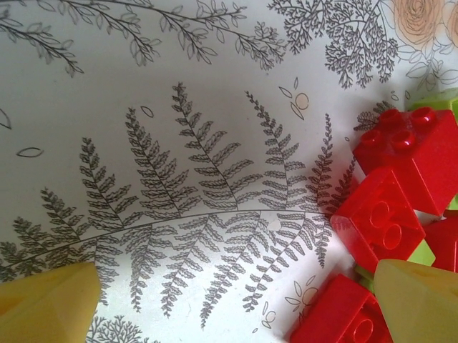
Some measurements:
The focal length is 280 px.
(1) Straight-line distance from the fingertips of the gripper to the red plastic brick at (376, 223): greater than 0.2 m?
a) Yes
b) No
Solution: b
(2) Which way — left or right — should the gripper slide to avoid the red lego at (346, 314)?
a) right
b) left
Solution: b
(3) vertically in the picture, does the red plastic brick at (376, 223) go down or up to reach the red lego at (346, 314)?
a) up
b) down
Solution: b
(4) Would the fingertips undershoot the red lego at (346, 314) if the gripper advanced 0.04 m?
a) Yes
b) No
Solution: b
